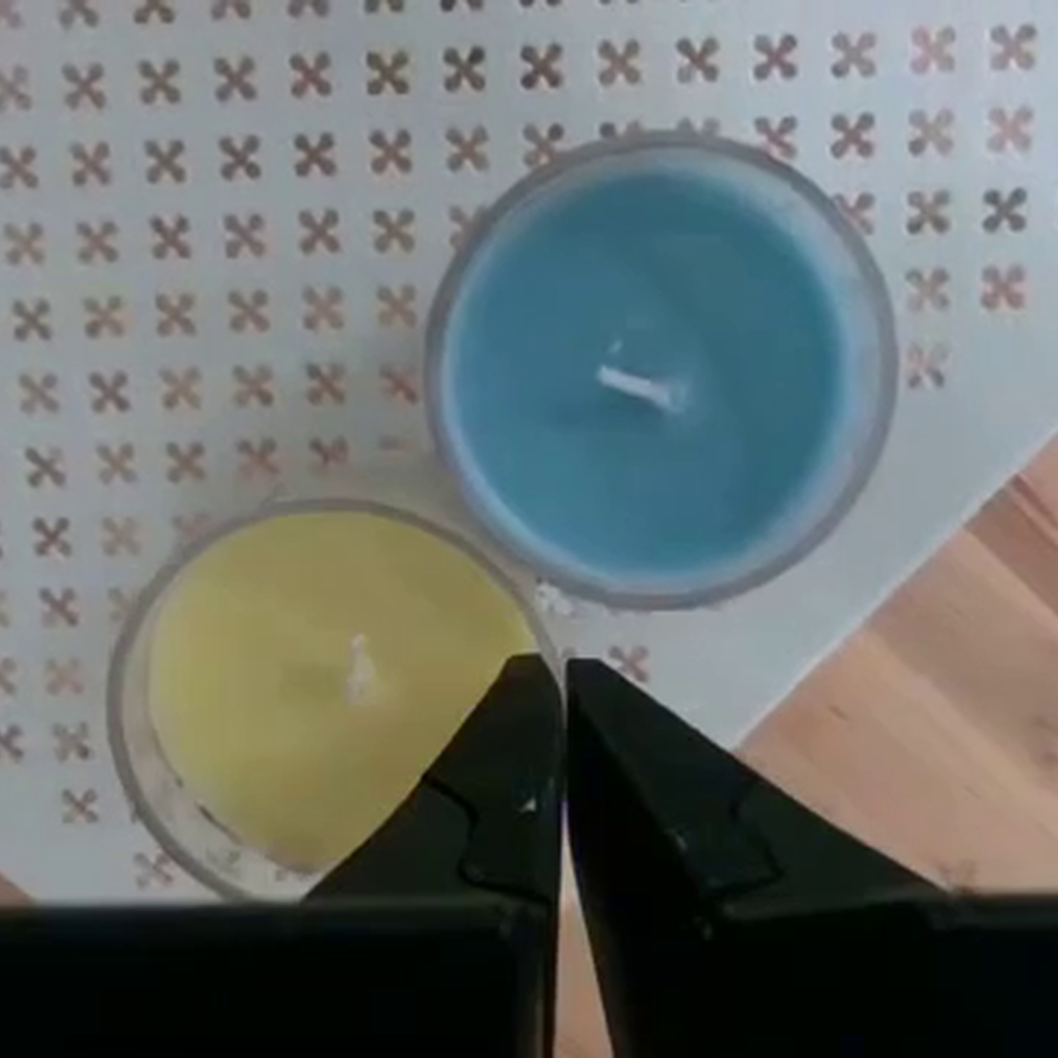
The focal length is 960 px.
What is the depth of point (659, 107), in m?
0.14
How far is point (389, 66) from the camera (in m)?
0.14
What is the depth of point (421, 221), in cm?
14.2
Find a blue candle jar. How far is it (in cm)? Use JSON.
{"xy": [662, 336], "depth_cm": 10.3}
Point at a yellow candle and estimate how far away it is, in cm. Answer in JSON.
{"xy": [336, 627], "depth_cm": 11.3}
